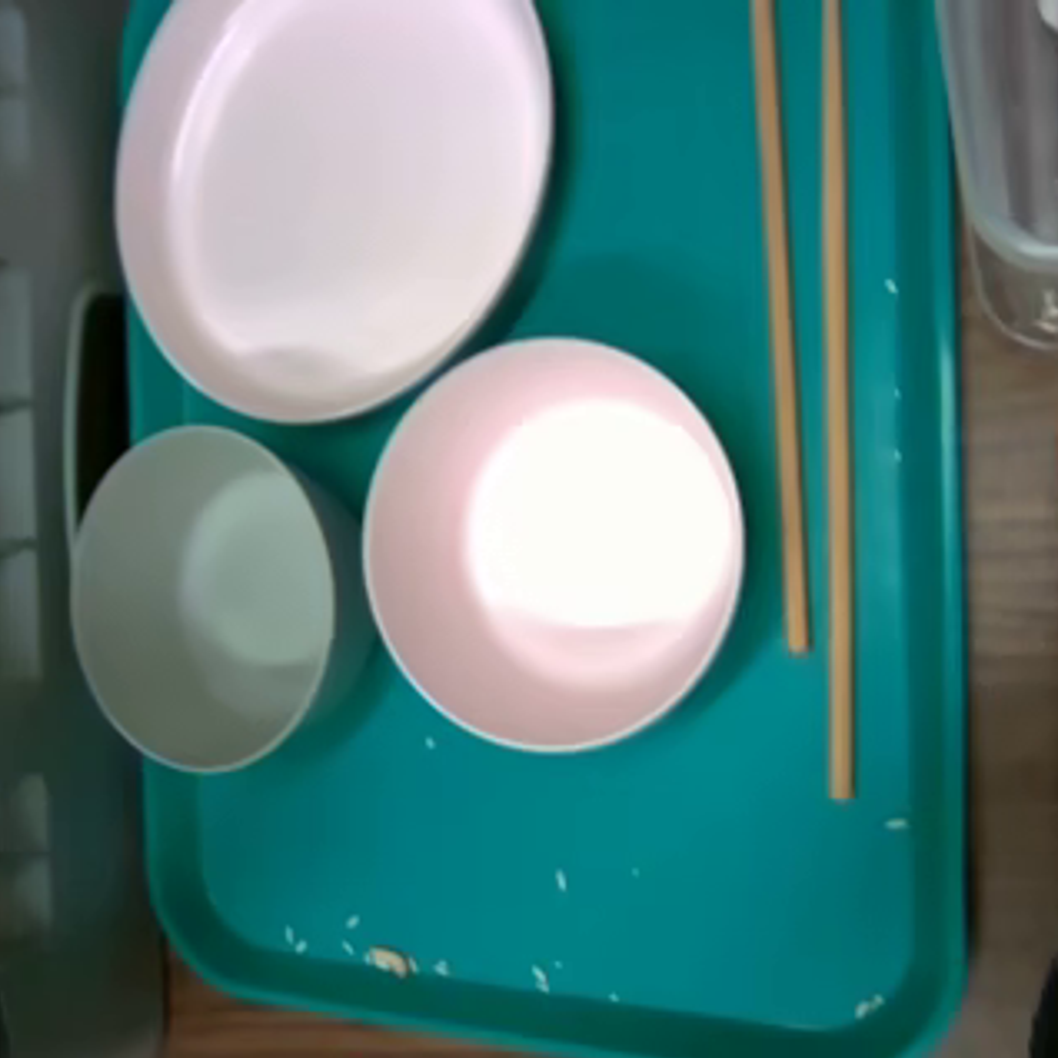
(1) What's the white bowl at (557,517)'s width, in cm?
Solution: 11.5 cm
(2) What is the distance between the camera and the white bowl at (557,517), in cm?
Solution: 35.6 cm
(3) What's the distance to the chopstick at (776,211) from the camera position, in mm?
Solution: 325 mm
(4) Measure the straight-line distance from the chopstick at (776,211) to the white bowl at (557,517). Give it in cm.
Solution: 11.5 cm
